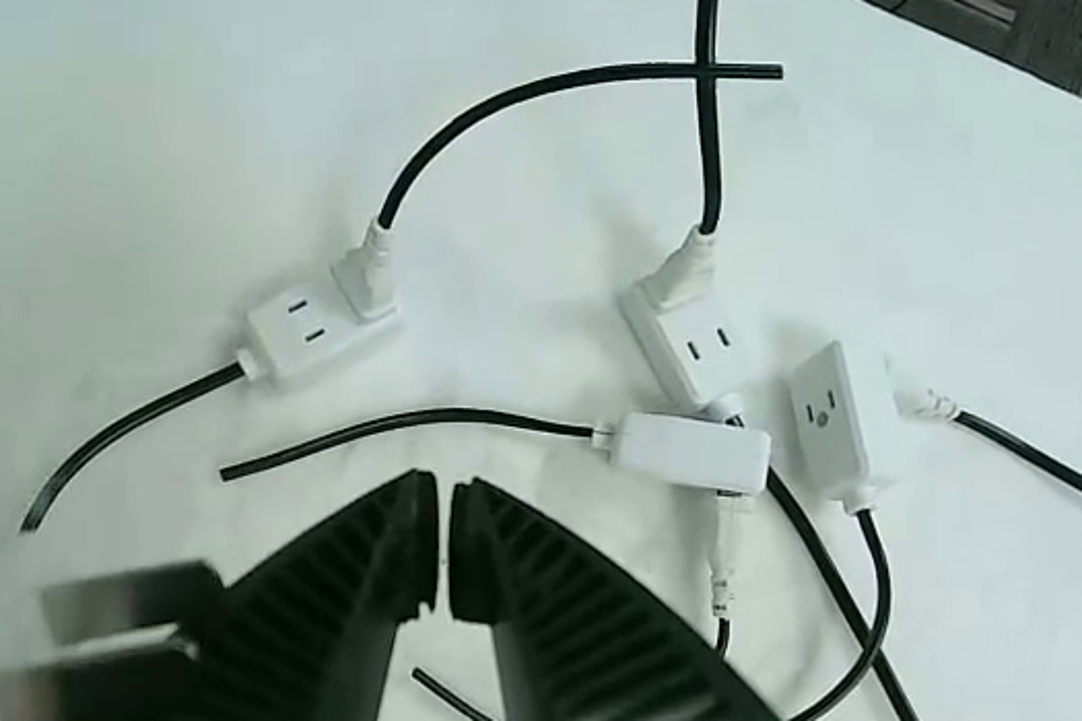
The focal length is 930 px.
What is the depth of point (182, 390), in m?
0.33
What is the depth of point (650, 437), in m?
0.31
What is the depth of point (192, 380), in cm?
33.8
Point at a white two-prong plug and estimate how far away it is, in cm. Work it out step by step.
Position in the image: (332, 314)
Edge pixels: (248, 376), (391, 271)
Apparent span = √((391 - 248)² + (376 - 271)²) = 177 px
Physical span ≈ 6.5 cm
Distance = focal length · physical span / apparent span = 930 · 6.5 / 177 = 34.2 cm
